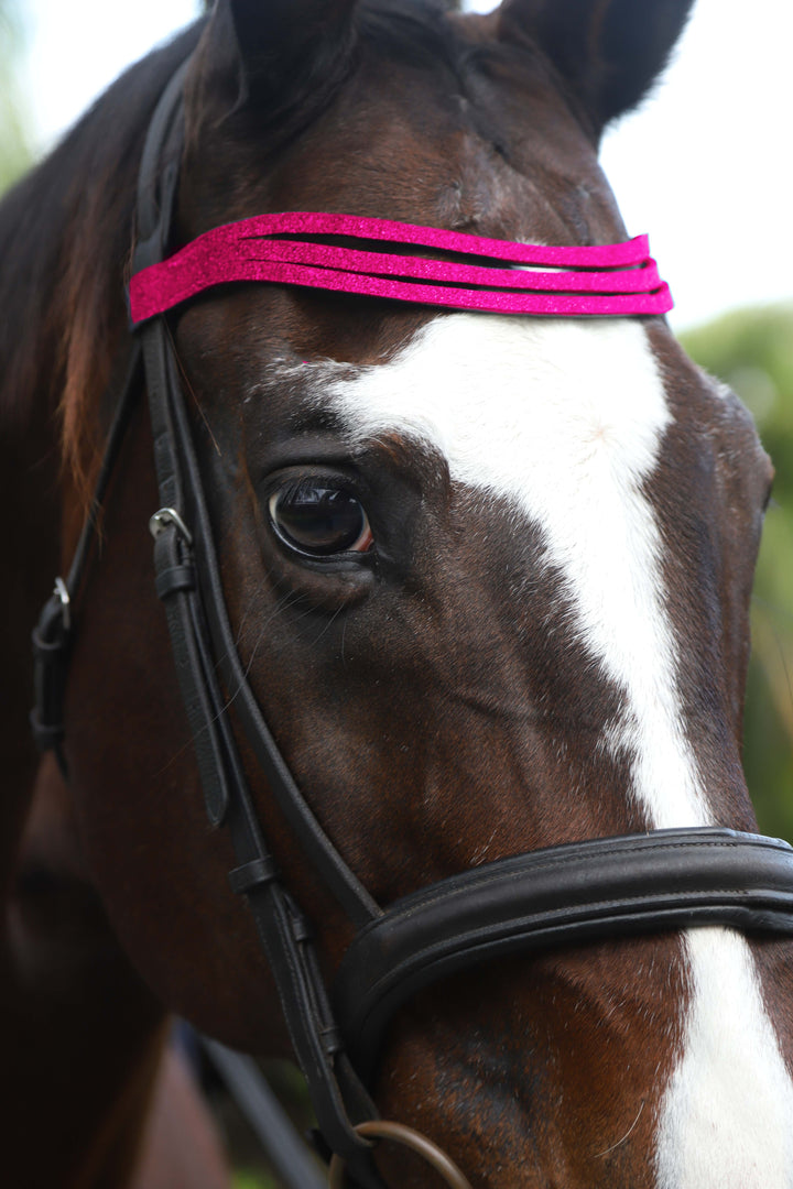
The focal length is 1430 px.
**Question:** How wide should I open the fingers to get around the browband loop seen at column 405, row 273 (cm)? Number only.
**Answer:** 3.3

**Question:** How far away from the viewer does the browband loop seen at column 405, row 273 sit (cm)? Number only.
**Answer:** 64.7

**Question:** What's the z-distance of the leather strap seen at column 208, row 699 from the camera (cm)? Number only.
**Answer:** 67.6

